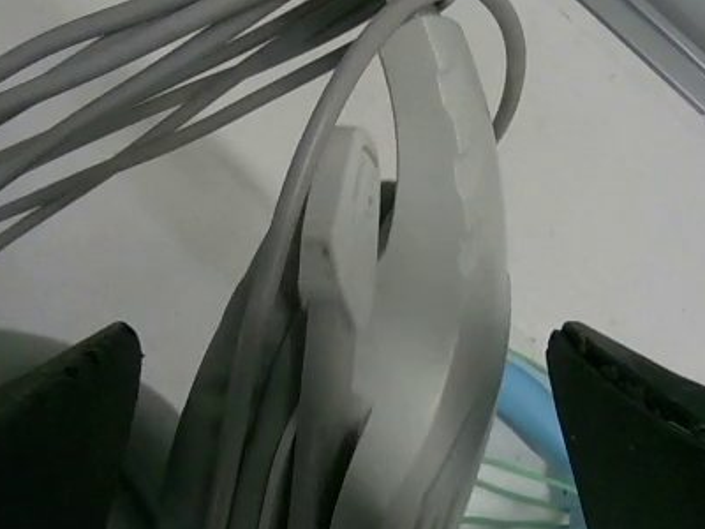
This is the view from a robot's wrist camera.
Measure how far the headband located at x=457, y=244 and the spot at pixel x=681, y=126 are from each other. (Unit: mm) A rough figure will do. 445
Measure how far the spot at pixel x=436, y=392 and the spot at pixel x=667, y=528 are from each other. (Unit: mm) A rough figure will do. 39
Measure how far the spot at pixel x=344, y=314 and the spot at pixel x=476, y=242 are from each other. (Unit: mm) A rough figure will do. 28
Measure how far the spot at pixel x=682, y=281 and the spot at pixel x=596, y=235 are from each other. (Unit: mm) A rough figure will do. 66
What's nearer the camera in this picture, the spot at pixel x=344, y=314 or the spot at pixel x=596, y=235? spot at pixel x=344, y=314
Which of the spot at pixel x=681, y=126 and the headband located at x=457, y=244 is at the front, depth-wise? headband located at x=457, y=244
